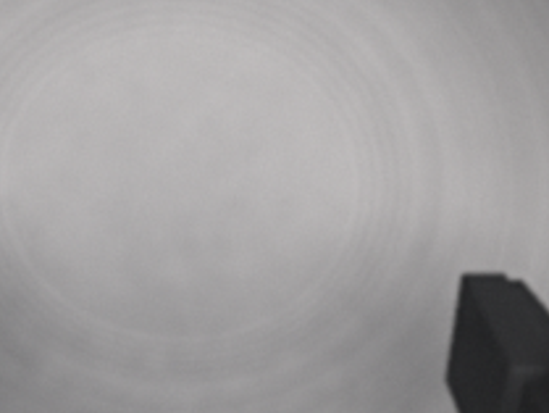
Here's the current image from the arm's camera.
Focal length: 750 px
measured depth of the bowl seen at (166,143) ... 6.0 in
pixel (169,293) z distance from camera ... 6.7 in
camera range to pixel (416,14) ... 5.2 in
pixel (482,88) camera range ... 5.5 in
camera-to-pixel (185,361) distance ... 7.0 in
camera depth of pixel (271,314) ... 6.9 in
